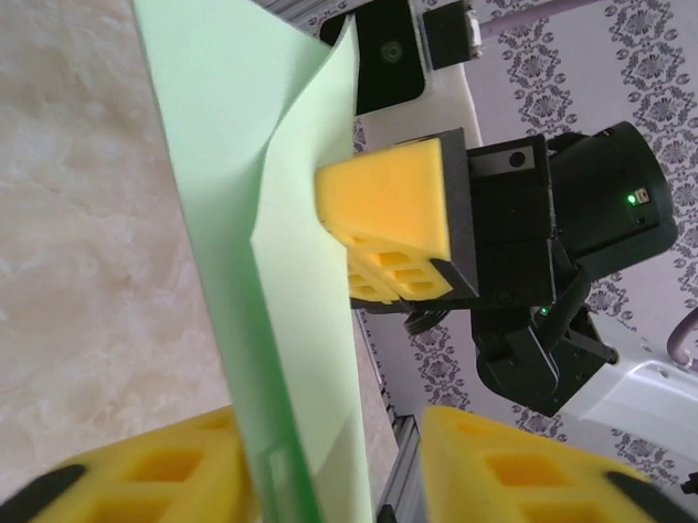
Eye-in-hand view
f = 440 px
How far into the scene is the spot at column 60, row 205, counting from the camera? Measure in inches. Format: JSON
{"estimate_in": 10.5}
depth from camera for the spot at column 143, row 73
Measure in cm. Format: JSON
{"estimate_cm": 36.9}
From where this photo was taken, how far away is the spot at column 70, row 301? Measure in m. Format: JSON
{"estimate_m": 0.257}
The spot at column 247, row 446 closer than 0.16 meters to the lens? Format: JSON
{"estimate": true}
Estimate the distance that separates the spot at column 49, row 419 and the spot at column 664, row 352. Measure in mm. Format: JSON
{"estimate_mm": 354}
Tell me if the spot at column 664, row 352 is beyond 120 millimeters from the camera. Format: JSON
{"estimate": true}
